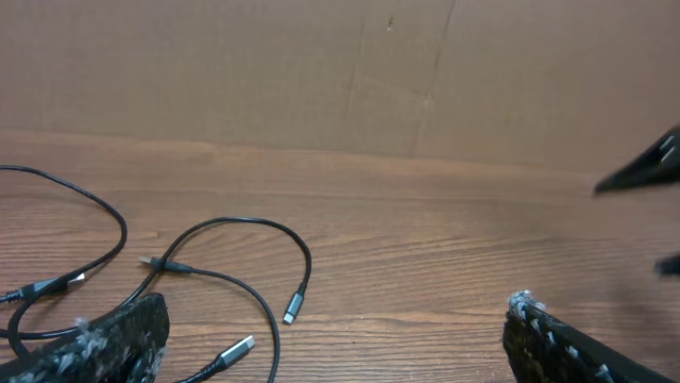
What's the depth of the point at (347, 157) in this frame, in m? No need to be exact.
0.62 m
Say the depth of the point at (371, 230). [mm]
437 mm
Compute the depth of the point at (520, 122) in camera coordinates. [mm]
687 mm
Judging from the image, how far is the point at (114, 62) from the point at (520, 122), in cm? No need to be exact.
72 cm
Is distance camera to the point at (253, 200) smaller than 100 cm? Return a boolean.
true
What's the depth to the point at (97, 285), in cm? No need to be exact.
30 cm
